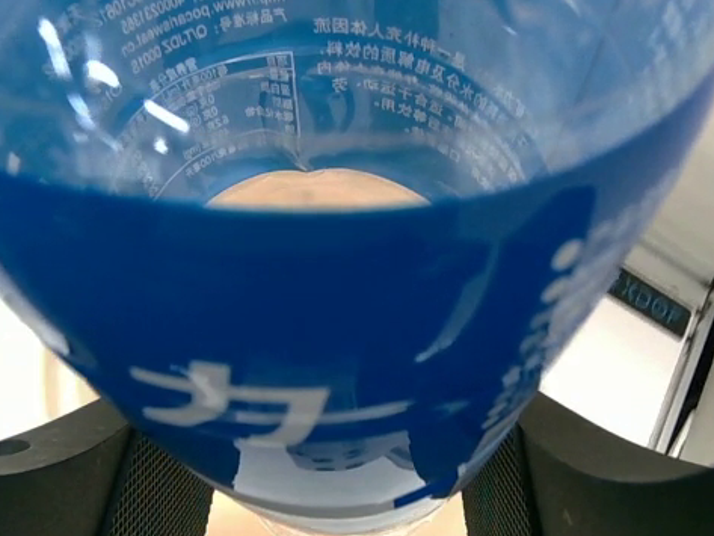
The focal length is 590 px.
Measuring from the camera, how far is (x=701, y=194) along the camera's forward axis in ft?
1.544

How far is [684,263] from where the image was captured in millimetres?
556

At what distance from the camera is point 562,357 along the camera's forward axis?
50.5 centimetres

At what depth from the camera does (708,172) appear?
0.445 m

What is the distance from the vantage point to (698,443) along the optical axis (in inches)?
21.73

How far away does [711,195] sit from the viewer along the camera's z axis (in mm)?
467

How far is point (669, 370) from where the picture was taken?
0.528 metres

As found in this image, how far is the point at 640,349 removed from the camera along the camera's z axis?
52.4 centimetres

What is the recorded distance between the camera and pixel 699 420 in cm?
56.3
